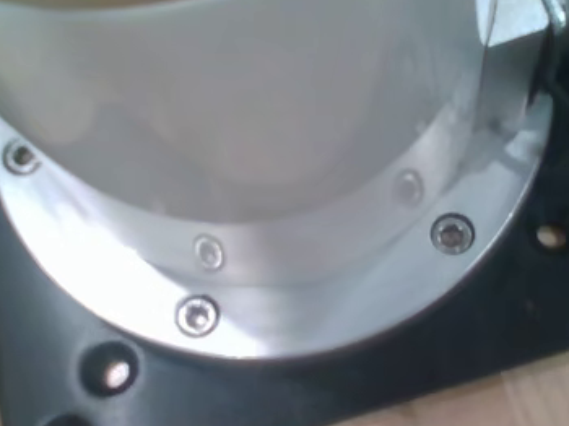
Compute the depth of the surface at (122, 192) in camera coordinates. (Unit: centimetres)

16.0

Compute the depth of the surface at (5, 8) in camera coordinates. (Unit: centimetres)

10.7

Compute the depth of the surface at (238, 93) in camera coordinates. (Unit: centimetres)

12.4

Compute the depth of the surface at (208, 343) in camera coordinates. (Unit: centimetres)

19.7

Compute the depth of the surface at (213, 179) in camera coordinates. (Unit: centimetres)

14.9

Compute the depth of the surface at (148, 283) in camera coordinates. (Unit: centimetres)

20.3

